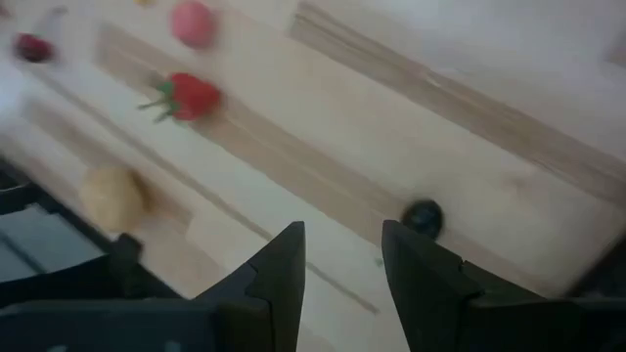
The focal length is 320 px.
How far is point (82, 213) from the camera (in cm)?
30.2
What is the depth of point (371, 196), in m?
0.202
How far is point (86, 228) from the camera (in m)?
0.304
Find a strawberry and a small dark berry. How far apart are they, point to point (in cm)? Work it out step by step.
Strawberry: pixel (188, 96), depth ≈ 20.7 cm
Small dark berry: pixel (424, 215), depth ≈ 17.6 cm
Gap in the image plane ≈ 16.1 cm
Depth gap = 20.7 - 17.6 = 3.1 cm
Distance = √(gap in the image plane² + depth gap²) = √(16.1² + 3.1²) = 16.4 cm
